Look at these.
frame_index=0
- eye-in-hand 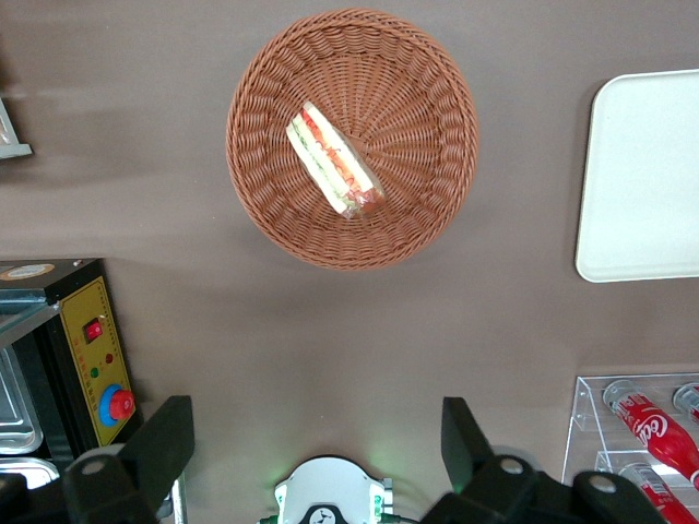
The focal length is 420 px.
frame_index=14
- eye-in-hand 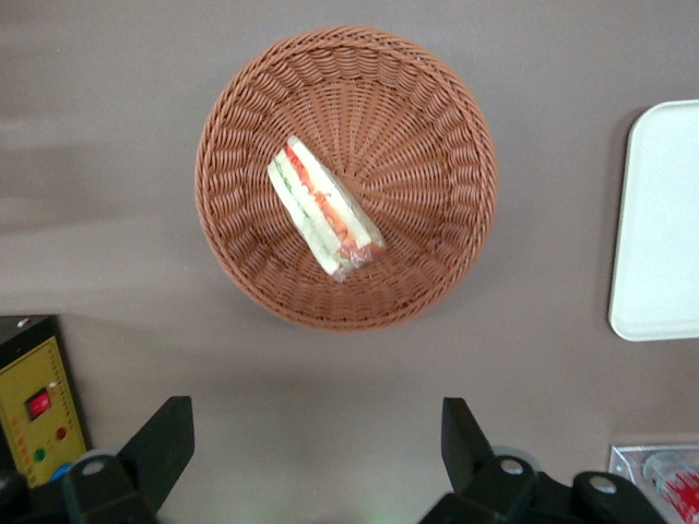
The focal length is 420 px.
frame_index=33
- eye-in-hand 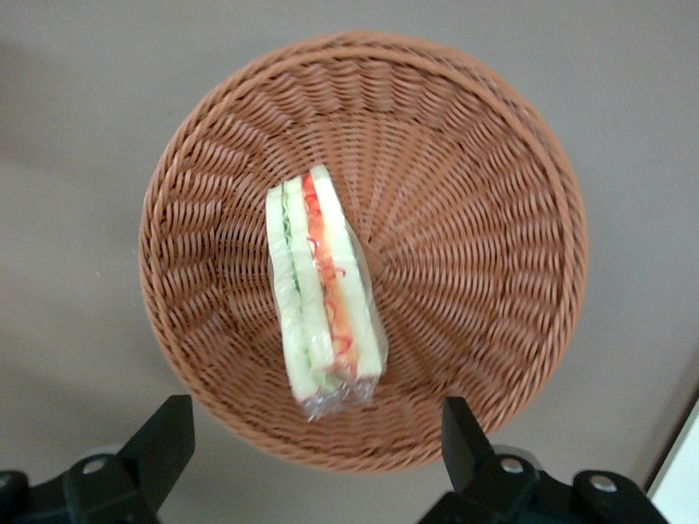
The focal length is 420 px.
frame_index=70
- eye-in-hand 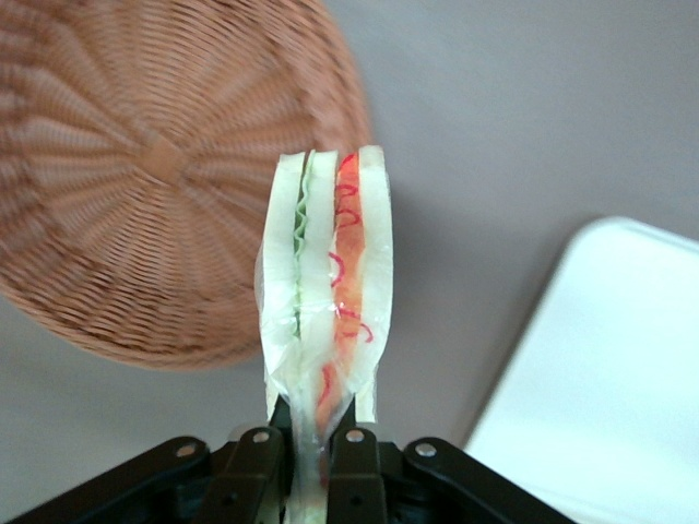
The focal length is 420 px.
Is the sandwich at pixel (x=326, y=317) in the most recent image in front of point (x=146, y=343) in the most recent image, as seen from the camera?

yes

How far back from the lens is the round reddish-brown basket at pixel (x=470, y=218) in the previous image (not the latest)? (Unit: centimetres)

around 30.7 cm

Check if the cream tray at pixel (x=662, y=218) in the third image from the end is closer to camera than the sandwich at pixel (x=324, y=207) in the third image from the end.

no

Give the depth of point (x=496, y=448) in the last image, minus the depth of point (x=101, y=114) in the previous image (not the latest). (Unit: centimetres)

6.3 cm

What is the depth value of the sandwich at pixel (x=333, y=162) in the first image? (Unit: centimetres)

around 45.4 cm

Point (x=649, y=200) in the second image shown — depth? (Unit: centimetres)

around 45.8 cm

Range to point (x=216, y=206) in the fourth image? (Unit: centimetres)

around 31.1 cm

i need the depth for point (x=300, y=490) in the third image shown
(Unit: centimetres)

around 37.0 cm

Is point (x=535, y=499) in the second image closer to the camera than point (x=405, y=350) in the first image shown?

yes

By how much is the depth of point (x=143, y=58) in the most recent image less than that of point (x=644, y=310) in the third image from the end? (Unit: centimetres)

21.2 cm

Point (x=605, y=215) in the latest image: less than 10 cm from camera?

no

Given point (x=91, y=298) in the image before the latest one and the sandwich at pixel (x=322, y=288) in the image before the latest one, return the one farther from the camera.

point (x=91, y=298) in the image before the latest one

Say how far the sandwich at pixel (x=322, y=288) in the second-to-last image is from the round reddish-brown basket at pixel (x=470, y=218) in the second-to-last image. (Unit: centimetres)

around 13.4 cm

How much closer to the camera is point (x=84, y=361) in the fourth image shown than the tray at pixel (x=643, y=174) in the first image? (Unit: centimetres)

16.5 cm

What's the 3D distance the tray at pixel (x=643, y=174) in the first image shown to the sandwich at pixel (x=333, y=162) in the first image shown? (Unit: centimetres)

around 40.6 cm

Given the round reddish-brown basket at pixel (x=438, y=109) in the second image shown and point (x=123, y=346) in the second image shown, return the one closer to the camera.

the round reddish-brown basket at pixel (x=438, y=109) in the second image shown

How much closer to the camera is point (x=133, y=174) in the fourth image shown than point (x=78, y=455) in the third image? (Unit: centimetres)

5.9 cm

